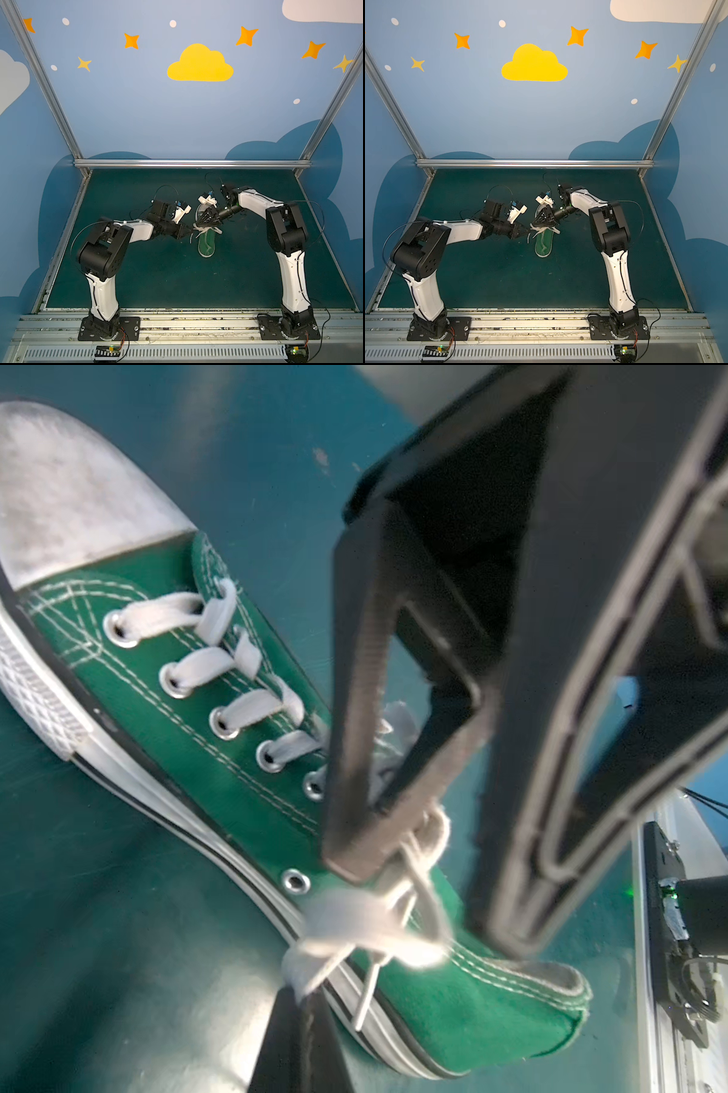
1. Kindly provide the distance between the shoe @ x=240, y=806 and the spot at pixel x=49, y=722.
1: 4 inches 2: 2 inches 3: 3 inches
2: 2 inches
2. How far does the camera sit from the spot at pixel x=227, y=920?
5 inches
3. Compute the depth of the shoe @ x=240, y=806 in camera coordinates.
4 inches
4. Can you tell how far the spot at pixel x=92, y=535 is from the camera?
4 inches
5. What's the distance to the spot at pixel x=160, y=957 from the camera position?
4 inches
6. Depth of the spot at pixel x=79, y=878 from the viewer?
1: 9 inches 2: 2 inches 3: 1 inch 4: 4 inches
4: 4 inches
7. What depth would a depth sensor at the camera report for the spot at pixel x=49, y=722?
1: 4 inches 2: 3 inches
1: 4 inches
8. Which is further into the scene, the spot at pixel x=611, y=946 or the spot at pixel x=683, y=965?
1: the spot at pixel x=611, y=946 2: the spot at pixel x=683, y=965
2: the spot at pixel x=683, y=965
